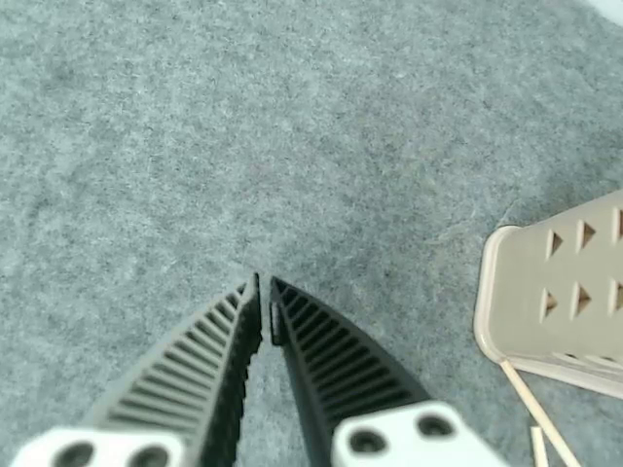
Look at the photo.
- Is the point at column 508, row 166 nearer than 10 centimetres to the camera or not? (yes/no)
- no
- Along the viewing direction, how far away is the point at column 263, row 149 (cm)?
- 21.4 centimetres
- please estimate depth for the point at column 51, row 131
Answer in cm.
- 20.0 centimetres
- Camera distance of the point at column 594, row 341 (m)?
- 0.158 metres
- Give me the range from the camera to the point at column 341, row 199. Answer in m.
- 0.214 metres
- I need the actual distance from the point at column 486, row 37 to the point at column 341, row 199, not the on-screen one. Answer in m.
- 0.150 metres
